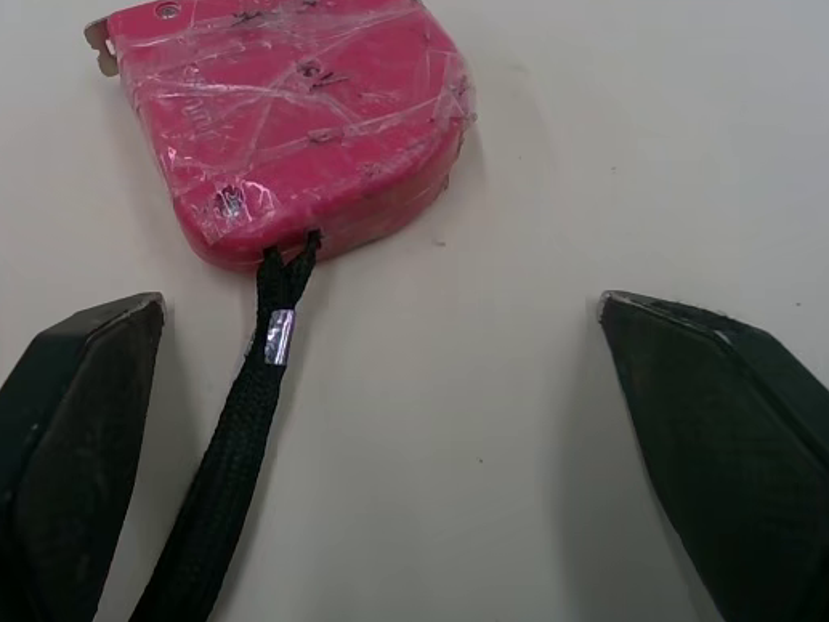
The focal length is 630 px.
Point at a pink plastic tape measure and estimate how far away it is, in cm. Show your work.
Position in the image: (302, 98)
Endpoints: (156, 152), (466, 67)
Apparent span = √((466 - 156)² + (152 - 67)²) = 321 px
Physical span ≈ 5.3 cm
Distance = focal length · physical span / apparent span = 630 · 5.3 / 321 = 10.4 cm
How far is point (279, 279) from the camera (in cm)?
9.8
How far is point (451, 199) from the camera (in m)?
0.113
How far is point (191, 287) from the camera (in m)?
0.106
